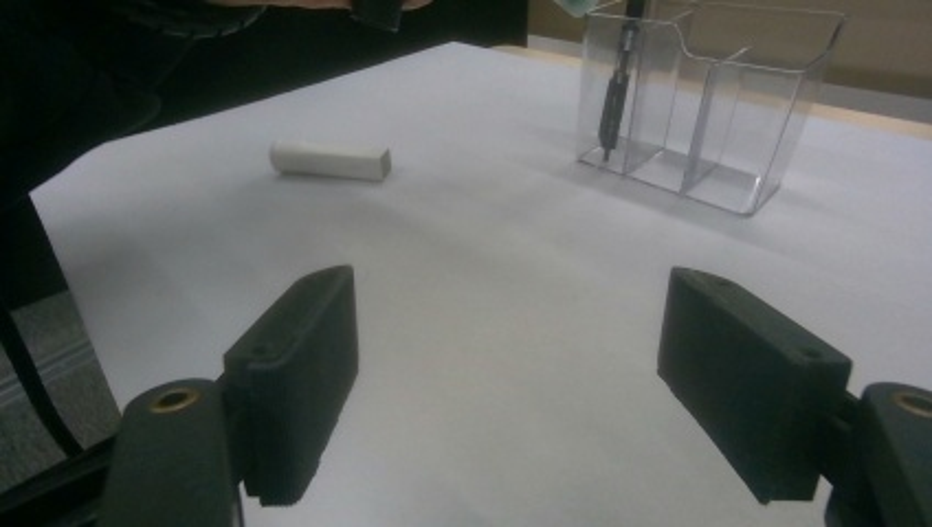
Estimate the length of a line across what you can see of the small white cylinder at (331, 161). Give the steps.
Actual span ~ 9.2 cm
Edge pixels: (270, 157), (389, 165)
Apparent span = sqrt((389 - 270)**2 + (165 - 157)**2) = 119 px
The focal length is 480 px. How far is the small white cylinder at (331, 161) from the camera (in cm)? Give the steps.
Distance from the camera = focal length * actual span / apparent span = 480 * 9.2 / 119 = 37.1 cm
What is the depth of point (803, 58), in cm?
27.1
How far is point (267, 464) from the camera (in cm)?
6.8
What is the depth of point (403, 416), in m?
0.19
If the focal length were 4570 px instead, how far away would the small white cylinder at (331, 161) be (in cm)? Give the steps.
Distance from the camera = focal length * actual span / apparent span = 4570 * 9.2 / 119 = 353.3 cm
